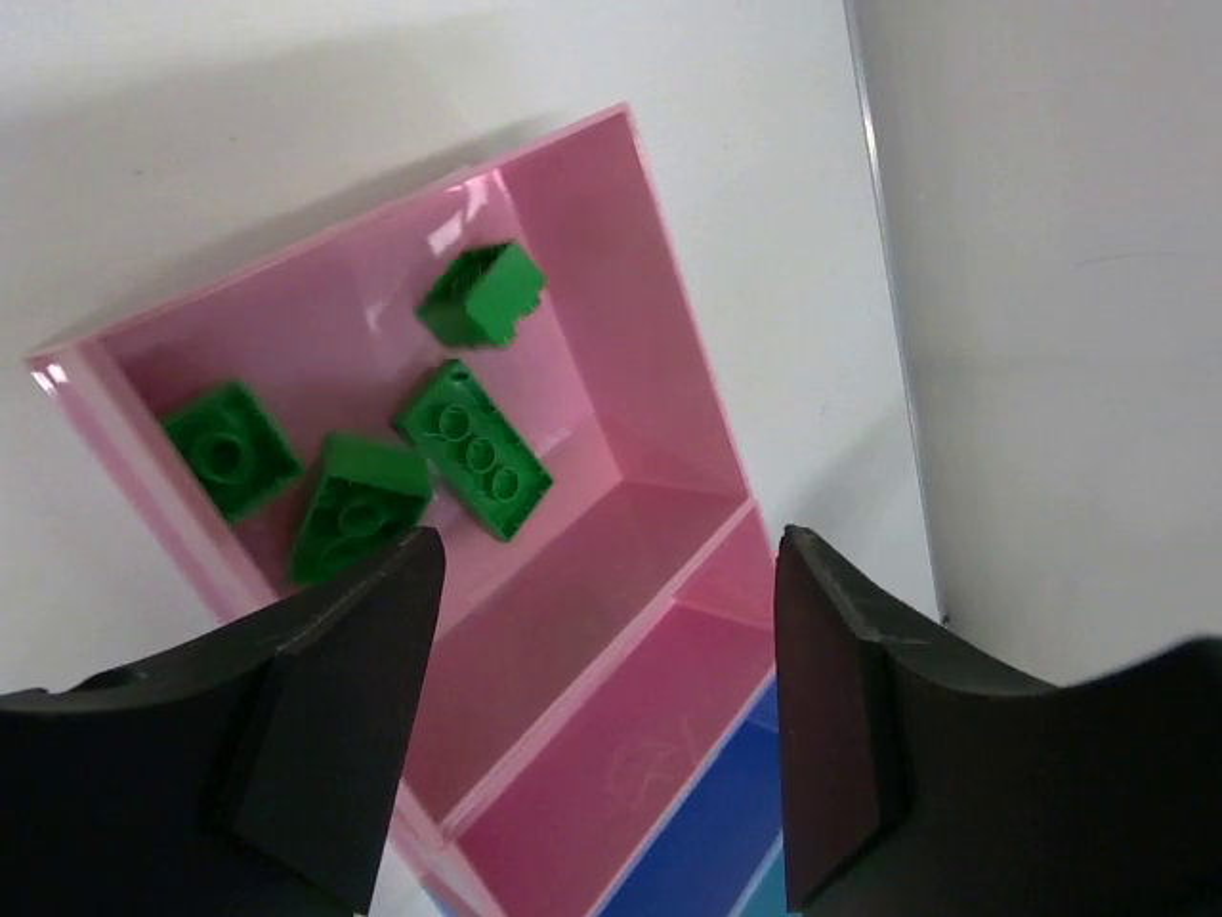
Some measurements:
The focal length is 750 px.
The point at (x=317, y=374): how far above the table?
0.0 cm
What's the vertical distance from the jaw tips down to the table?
12.9 cm
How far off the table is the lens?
23.8 cm
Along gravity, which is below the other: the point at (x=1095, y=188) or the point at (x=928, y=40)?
the point at (x=928, y=40)
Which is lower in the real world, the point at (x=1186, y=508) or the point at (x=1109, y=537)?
the point at (x=1109, y=537)
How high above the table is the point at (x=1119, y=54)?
12.3 cm
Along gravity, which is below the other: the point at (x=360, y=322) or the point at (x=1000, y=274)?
the point at (x=360, y=322)
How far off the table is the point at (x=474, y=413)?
1.6 cm
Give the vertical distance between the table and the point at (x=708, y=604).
2.7 cm
